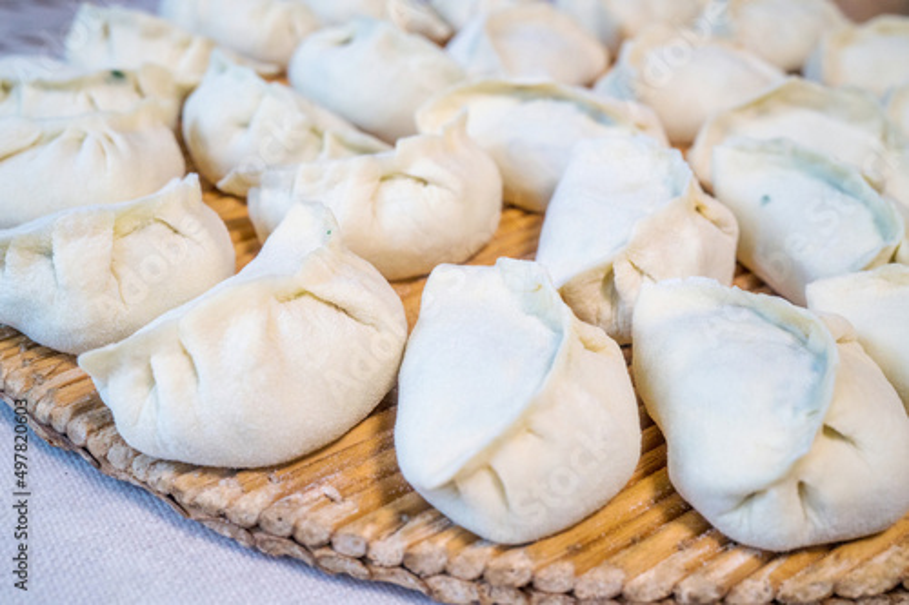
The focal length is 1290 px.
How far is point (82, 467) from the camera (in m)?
0.273
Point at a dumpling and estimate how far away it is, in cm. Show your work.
Location: (260, 355)
Edges: (119, 427), (391, 289)
Size in pixels = √((391 − 119)² + (427 − 289)²) = 305 px
True size ≈ 6.0 cm
Distance = focal length × true size / size in pixels = 1290 × 6.0 / 305 = 25.4 cm
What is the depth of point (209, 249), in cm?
29.1
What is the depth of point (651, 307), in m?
0.269
